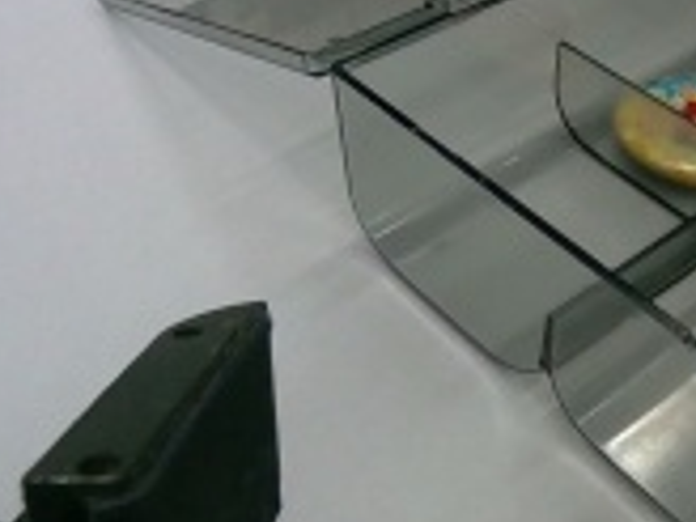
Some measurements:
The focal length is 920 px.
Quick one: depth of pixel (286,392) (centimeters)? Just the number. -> 18.2
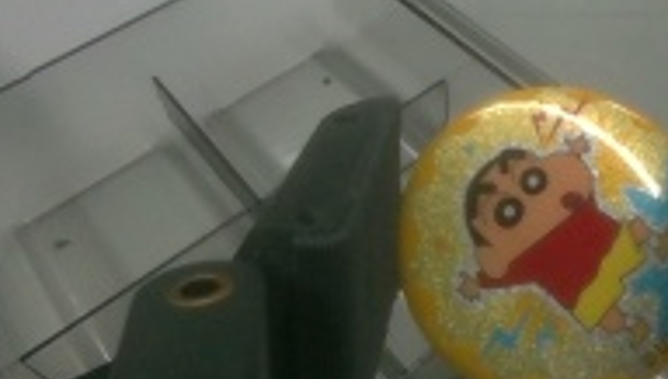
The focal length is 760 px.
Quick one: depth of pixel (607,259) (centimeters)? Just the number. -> 8.2
